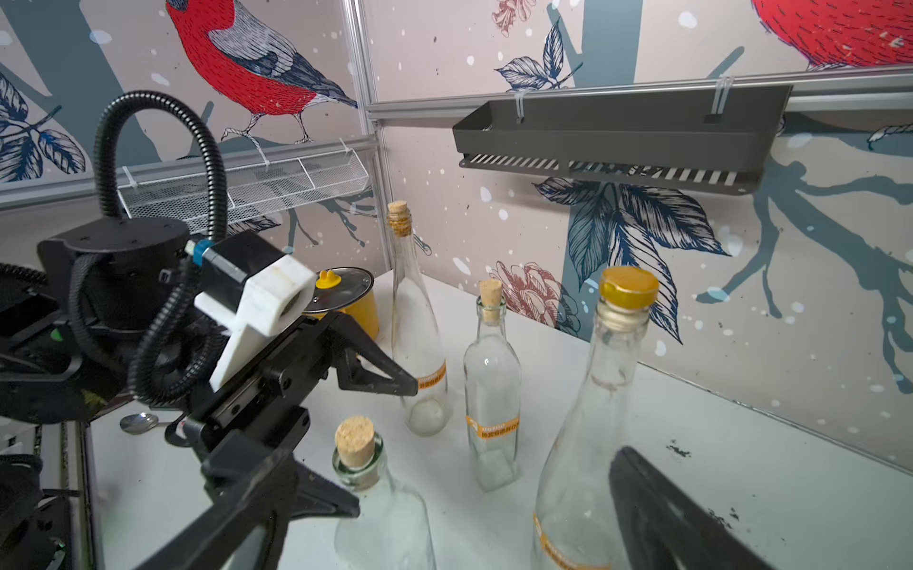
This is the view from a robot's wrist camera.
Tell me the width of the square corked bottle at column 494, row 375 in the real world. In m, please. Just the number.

0.062

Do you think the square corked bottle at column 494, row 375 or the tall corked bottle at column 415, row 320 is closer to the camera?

square corked bottle

